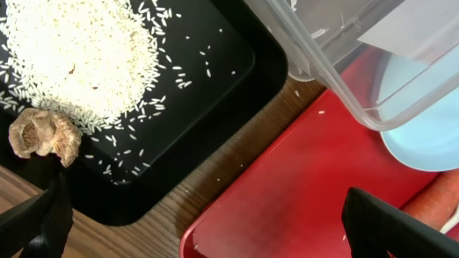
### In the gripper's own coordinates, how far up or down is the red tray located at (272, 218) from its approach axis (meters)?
0.170 meters down

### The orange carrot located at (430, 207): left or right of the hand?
right

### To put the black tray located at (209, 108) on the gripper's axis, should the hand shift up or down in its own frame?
down

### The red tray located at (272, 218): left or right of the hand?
right

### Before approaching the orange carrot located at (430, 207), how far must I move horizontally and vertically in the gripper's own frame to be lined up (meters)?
0.235 meters to the right and 0.158 meters down

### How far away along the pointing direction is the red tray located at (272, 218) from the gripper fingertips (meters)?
approximately 0.143 meters

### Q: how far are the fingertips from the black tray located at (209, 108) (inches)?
approximately 5.8 inches

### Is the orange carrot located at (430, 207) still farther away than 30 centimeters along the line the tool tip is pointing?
no

